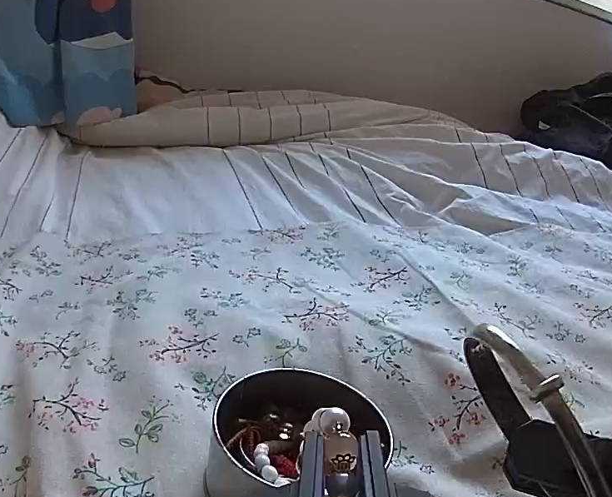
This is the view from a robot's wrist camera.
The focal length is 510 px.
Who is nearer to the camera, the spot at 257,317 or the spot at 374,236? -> spot at 257,317
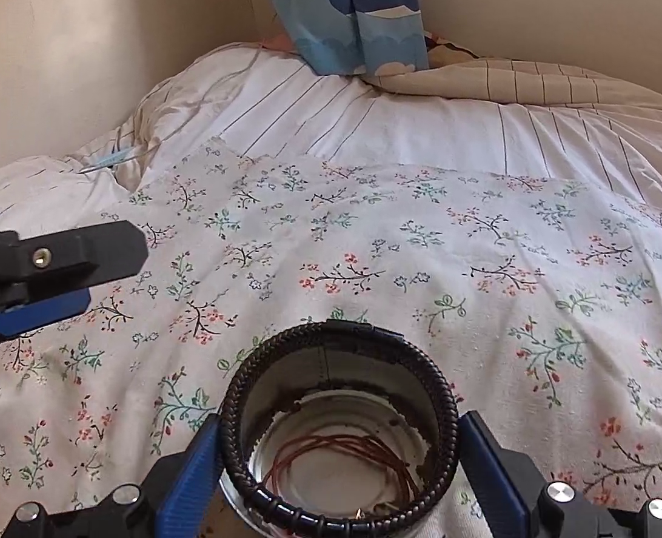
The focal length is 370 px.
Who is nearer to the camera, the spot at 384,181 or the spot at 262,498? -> spot at 262,498
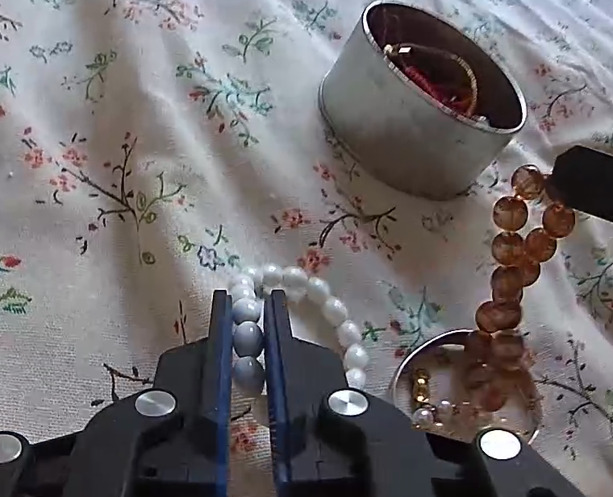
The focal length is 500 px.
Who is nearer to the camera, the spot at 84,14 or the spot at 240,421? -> spot at 240,421
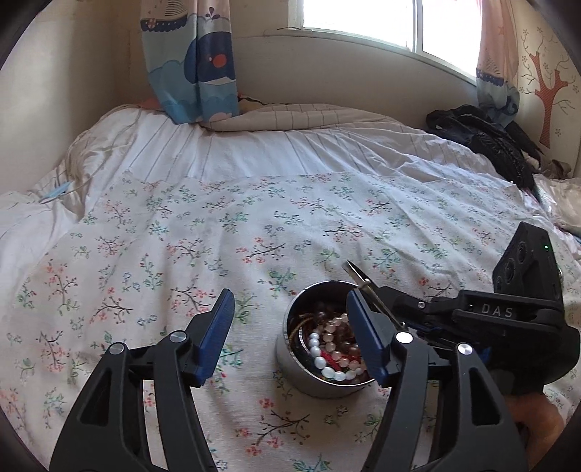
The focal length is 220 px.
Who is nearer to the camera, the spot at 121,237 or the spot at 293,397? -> spot at 293,397
